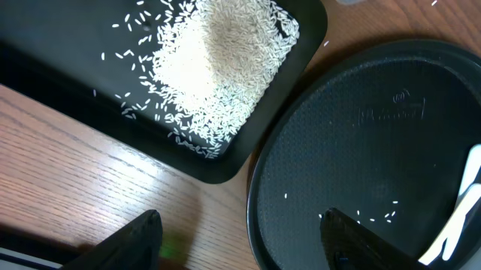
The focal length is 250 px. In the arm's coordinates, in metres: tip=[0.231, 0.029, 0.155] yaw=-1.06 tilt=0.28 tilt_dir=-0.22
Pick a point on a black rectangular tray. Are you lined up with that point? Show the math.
Black rectangular tray: at (57, 33)
Where the gripper would land: (211, 129)
Error right in the image ≈ -0.129 m
Error up in the image ≈ 0.088 m
Image right, in the arm's axes = (cos(yaw), sin(yaw)) = (cos(-1.06), sin(-1.06)) = (0.489, -0.872)
Image up, in the arm's axes = (-sin(yaw), cos(yaw)) = (0.872, 0.489)
Move = error right × image right + error up × image up = -0.129 × (0.489, -0.872) + 0.088 × (0.872, 0.489) = (0.014, 0.156) m
Target = tip + move = (0.231, 0.029) + (0.014, 0.156) = (0.245, 0.185) m
Distance to move = √(0.014² + 0.156²) = 0.157 m
Lined up (within 0.02 m)? 0.157 ≥ 0.02, so no
